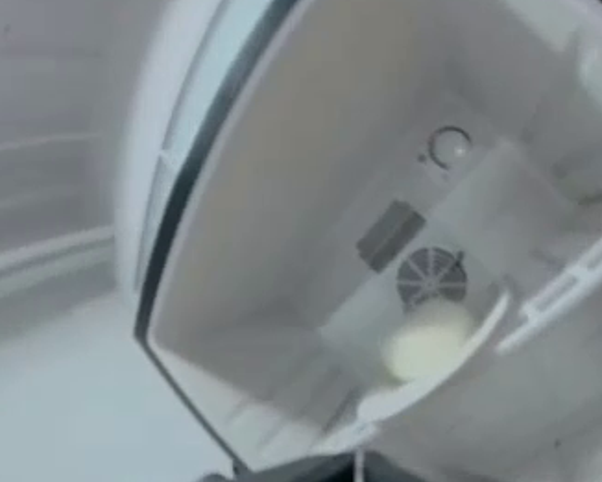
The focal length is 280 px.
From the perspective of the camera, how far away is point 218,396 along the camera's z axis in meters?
0.234

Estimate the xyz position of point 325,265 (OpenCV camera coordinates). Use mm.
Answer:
(32, 31, 365)

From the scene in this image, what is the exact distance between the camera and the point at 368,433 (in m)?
0.172

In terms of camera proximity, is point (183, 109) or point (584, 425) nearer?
point (584, 425)

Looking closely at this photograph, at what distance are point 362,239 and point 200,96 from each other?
1195 mm

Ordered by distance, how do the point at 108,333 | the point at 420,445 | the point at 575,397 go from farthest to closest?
the point at 108,333
the point at 420,445
the point at 575,397

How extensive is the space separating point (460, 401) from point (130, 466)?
5.743ft

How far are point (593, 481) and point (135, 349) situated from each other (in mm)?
2197

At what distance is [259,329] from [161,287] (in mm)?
146

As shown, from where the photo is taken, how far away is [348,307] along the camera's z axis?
350 millimetres

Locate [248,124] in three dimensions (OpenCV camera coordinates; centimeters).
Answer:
(-3.1, -6.7, 16.4)

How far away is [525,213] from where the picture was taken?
22.9cm

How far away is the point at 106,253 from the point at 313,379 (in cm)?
230.2

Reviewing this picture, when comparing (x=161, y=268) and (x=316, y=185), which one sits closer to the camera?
(x=161, y=268)

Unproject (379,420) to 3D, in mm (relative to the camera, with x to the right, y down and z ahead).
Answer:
(56, 132, 172)

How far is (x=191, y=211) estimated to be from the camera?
0.606ft

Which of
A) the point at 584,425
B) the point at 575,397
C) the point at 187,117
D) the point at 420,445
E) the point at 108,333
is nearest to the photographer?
the point at 584,425

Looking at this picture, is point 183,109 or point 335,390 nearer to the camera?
point 335,390

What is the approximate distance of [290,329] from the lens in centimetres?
35.7

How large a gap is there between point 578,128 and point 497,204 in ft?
0.440

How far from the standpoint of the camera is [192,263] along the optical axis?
214 mm

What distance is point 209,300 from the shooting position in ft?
0.862

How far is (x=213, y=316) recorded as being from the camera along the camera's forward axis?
284 millimetres
